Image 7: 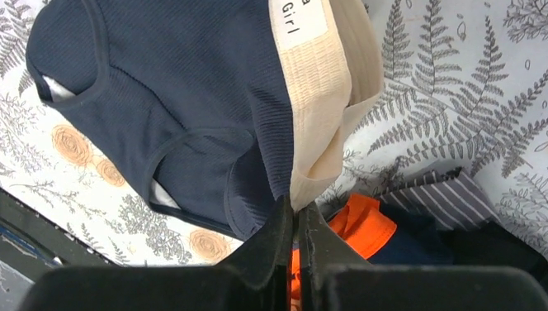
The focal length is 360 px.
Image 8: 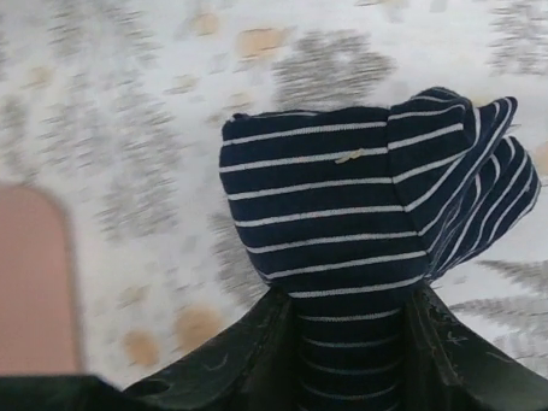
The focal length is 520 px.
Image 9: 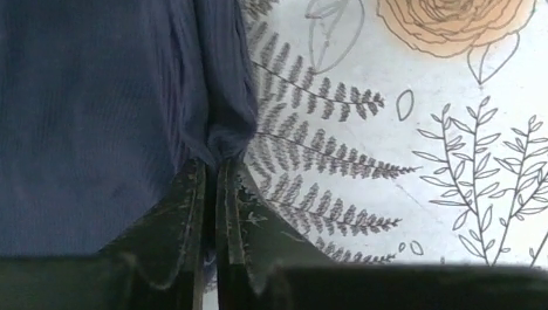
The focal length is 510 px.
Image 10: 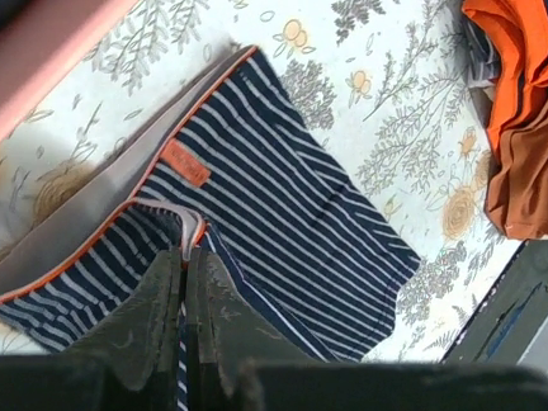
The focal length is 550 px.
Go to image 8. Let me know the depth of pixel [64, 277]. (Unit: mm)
284mm.
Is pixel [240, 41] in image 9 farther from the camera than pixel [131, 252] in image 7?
Nope.
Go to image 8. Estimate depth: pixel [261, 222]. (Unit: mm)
121mm.
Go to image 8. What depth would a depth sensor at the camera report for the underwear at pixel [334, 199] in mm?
116mm.
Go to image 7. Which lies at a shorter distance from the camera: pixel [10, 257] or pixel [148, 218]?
Pixel [148, 218].
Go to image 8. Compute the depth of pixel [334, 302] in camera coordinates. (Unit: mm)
120mm.
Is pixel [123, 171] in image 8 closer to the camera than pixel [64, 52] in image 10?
Nope.
